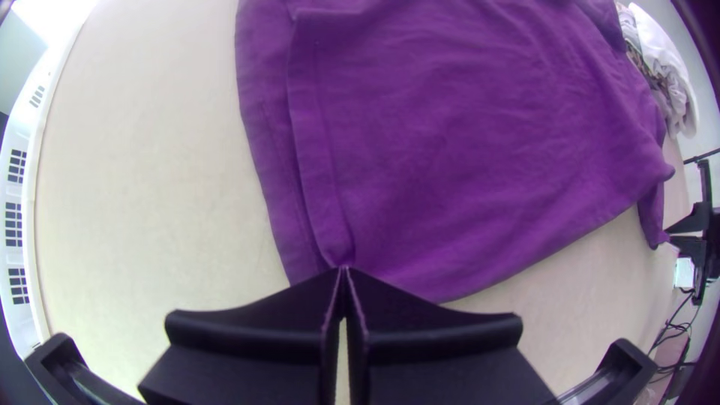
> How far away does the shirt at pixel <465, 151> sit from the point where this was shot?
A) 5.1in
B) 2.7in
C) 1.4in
A) 5.1in
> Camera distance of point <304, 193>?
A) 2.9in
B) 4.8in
B) 4.8in
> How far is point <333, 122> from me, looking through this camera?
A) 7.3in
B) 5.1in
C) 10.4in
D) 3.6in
B) 5.1in
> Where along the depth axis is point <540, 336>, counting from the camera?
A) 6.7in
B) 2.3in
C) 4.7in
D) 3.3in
C) 4.7in
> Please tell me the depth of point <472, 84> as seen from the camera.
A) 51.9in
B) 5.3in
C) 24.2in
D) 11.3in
B) 5.3in
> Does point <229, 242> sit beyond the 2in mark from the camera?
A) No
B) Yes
B) Yes
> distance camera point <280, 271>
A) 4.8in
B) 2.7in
A) 4.8in
